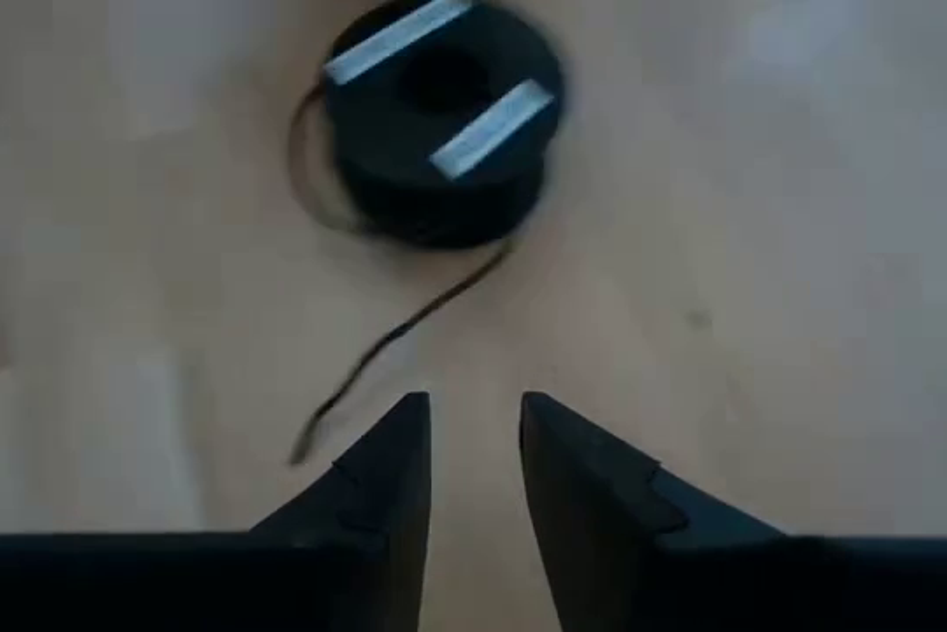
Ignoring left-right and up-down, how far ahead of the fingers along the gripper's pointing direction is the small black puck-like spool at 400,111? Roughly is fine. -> 6 cm
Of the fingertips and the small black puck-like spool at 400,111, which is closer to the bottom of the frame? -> the fingertips
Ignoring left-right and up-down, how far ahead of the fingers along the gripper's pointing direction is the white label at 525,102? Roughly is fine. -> 6 cm
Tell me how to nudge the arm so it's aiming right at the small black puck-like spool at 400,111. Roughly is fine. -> left: 2 cm / up: 5 cm
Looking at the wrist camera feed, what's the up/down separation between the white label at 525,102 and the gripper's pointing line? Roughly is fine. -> up: 6 cm
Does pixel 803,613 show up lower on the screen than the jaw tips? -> yes
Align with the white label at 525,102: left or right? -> right
